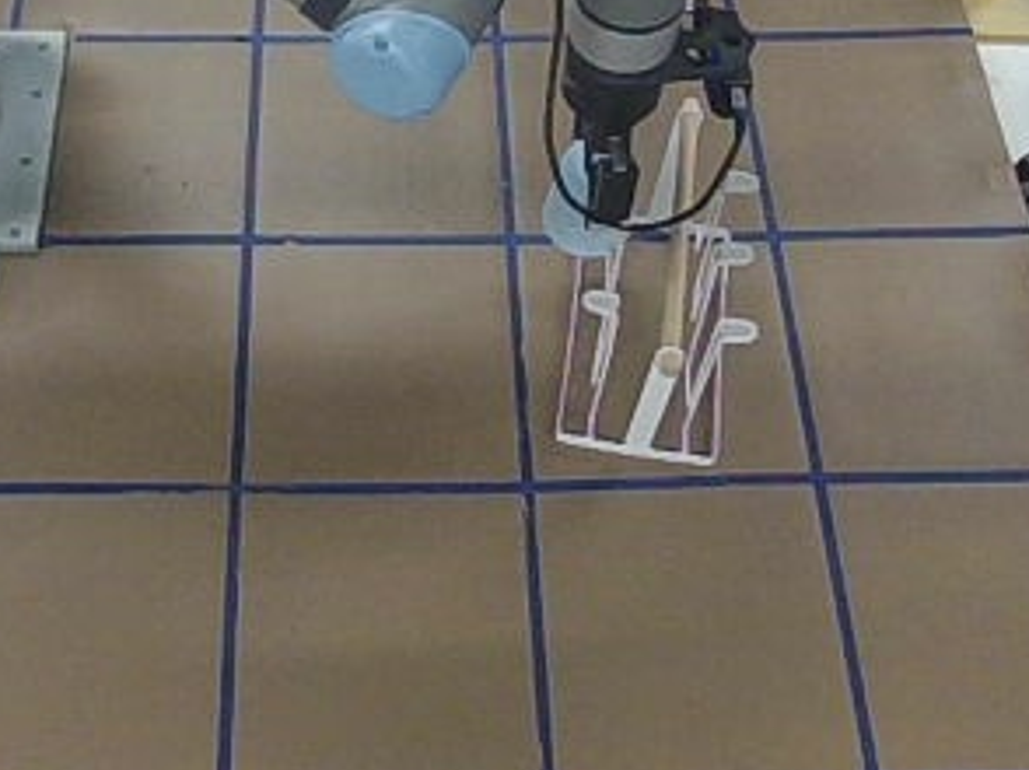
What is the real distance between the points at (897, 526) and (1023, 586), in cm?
10.1
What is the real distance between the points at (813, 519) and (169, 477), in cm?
52.6
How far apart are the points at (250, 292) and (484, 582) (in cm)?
33.1
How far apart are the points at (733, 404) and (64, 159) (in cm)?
65.1
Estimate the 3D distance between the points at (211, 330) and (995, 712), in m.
0.690
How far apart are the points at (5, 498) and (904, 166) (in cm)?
86.7
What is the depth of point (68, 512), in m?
1.054
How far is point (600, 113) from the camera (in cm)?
93.0
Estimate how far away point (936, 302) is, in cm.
114.1
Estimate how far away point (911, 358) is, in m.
1.113
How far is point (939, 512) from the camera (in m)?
1.044
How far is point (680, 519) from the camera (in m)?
1.043
